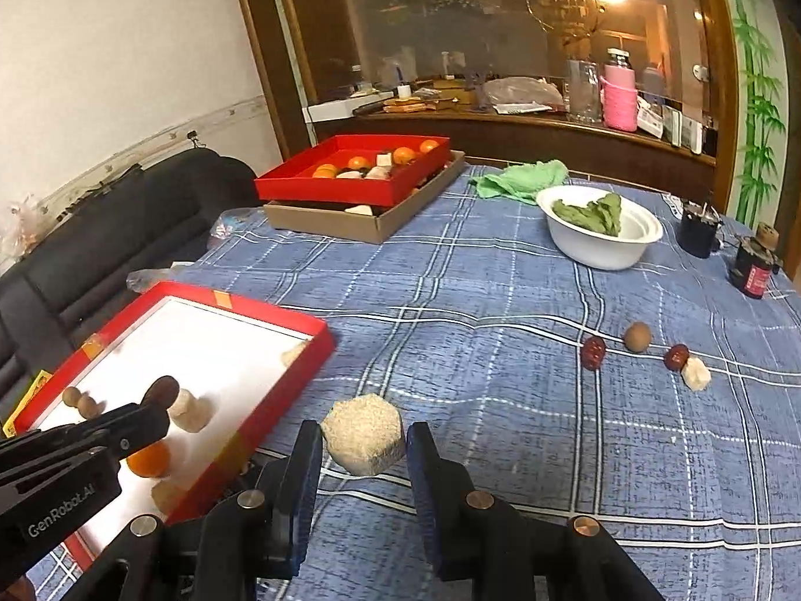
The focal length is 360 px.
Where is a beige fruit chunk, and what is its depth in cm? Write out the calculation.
Location: (362, 441)
Opposite edges: (354, 398), (374, 476)
Span in pixels = √((374 − 354)² + (476 − 398)²) = 81 px
Actual span ≈ 2.9 cm
Distance = focal length × actual span / span in pixels = 360 × 2.9 / 81 = 12.9 cm
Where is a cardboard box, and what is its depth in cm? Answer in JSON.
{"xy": [345, 222], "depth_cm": 43.0}
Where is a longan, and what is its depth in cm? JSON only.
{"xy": [637, 336], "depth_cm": 22.3}
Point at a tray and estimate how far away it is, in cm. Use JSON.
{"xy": [274, 318], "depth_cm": 31.7}
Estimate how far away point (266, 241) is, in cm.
48.9
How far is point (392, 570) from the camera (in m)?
0.16
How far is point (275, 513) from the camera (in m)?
0.07
